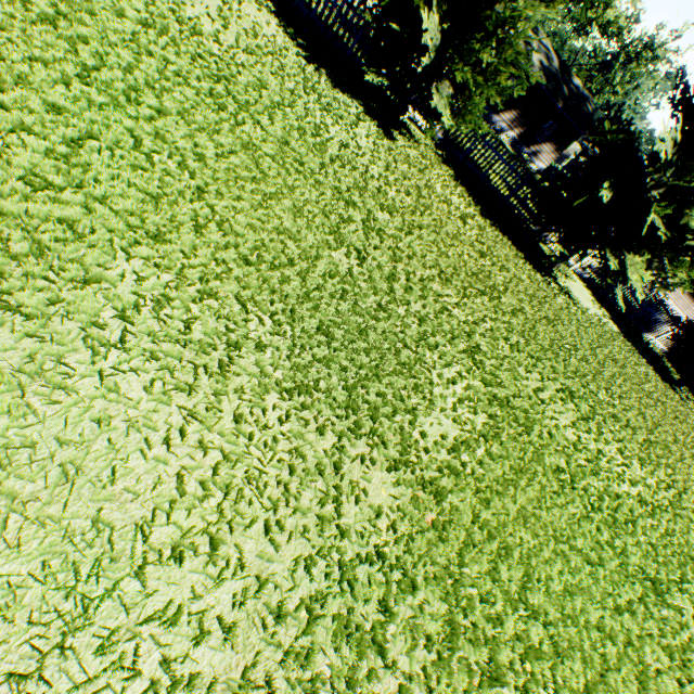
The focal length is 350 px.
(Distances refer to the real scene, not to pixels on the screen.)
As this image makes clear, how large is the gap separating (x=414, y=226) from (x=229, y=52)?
14.3 feet

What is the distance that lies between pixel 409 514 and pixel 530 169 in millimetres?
38153

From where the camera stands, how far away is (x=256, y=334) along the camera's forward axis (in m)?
3.13

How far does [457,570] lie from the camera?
302 centimetres

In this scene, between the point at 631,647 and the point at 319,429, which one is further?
the point at 631,647

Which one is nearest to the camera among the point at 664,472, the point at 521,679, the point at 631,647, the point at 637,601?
the point at 521,679

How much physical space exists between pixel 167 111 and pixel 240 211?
5.31 feet

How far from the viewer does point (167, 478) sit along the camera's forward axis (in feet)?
7.09

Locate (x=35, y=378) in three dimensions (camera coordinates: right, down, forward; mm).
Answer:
(-1813, 186, 2018)

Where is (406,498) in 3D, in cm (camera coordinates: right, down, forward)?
(54, 139, 320)

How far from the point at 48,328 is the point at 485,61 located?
9594 mm

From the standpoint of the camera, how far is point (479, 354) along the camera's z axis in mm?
5570

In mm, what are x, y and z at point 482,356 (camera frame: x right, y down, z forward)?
(2184, 149, 5613)

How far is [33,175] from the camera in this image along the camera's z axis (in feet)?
8.71

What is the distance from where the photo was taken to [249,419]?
2.70 metres

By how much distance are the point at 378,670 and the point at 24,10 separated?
6.73 meters

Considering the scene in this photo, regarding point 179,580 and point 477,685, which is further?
point 477,685

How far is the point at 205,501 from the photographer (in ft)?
7.29

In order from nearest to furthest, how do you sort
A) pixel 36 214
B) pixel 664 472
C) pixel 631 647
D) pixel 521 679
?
pixel 36 214
pixel 521 679
pixel 631 647
pixel 664 472

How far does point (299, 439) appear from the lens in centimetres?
285

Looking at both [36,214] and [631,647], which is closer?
[36,214]

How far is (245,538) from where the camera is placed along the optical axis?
2.25m

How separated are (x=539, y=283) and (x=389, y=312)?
7825 millimetres
